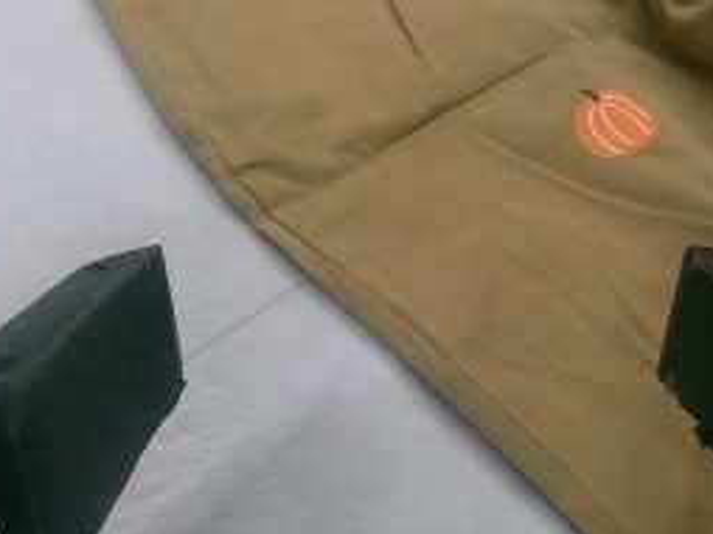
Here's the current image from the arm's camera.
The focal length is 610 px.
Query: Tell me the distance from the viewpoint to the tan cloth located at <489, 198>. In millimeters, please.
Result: I'd say 165 millimeters.
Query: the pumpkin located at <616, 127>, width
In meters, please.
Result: I'd estimate 0.024 meters.
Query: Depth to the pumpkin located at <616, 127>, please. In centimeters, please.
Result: About 17.6 centimeters.
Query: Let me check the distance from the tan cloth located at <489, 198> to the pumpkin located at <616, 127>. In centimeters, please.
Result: It comes to 4.6 centimeters.
